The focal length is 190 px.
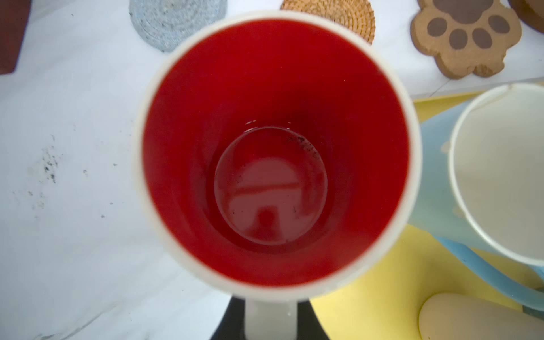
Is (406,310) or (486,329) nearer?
(486,329)

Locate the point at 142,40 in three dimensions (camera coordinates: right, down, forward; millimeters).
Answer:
(-142, -130, 214)

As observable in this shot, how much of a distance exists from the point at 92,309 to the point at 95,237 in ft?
0.203

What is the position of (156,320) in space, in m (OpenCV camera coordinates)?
(-0.107, 0.137, 0.180)

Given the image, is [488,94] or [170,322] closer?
[488,94]

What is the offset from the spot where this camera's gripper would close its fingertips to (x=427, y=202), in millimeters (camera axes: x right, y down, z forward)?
(91, -31, 15)

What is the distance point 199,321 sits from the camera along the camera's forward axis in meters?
0.180

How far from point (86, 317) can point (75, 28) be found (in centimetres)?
28.4

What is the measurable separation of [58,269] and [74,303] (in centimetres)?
3.5

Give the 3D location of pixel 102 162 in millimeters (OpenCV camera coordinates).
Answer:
(-173, -3, 197)

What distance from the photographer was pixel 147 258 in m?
0.187

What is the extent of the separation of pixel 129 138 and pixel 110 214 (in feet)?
0.245

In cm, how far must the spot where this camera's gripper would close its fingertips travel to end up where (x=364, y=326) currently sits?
15.3

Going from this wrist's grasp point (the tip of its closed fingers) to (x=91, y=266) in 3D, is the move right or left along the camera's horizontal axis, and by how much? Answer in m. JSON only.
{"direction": "left", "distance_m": 0.172}

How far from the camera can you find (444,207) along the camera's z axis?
99 mm

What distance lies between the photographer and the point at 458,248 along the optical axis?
0.148 m

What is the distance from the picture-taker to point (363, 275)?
0.607ft

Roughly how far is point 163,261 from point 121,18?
10.01 inches

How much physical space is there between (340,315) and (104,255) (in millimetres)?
234

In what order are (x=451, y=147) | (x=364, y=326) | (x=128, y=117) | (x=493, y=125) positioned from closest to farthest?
1. (x=451, y=147)
2. (x=493, y=125)
3. (x=364, y=326)
4. (x=128, y=117)

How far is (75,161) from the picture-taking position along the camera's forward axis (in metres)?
0.197

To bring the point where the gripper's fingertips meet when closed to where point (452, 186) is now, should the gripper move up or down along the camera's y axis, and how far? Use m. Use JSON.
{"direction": "up", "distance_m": 0.041}

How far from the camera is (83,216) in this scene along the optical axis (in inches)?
7.52

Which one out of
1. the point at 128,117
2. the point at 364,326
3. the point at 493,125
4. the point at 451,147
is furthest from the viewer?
the point at 128,117

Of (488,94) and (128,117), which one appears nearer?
(488,94)

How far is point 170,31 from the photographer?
20.9 cm

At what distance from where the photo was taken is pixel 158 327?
17.9cm
